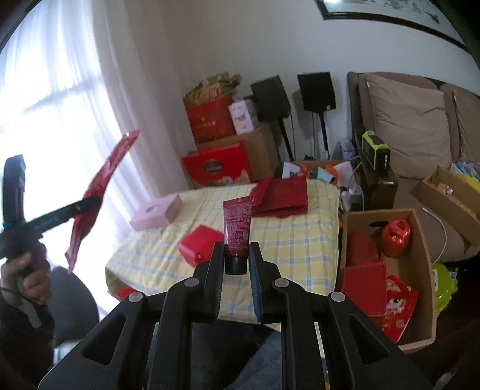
Question: In terms of depth, which comes first from the camera: the pink box at (159, 213) or the long red foil packet? Tell me briefly.
Answer: It looks like the long red foil packet is nearer.

Question: Which is closer to the camera if you compare the yellow checked cloth and the tube? Tell me briefly.
Answer: That's the tube.

Question: need width of the tube
(Unit: centimeters) Tell me briefly.
Answer: Close to 1.7cm.

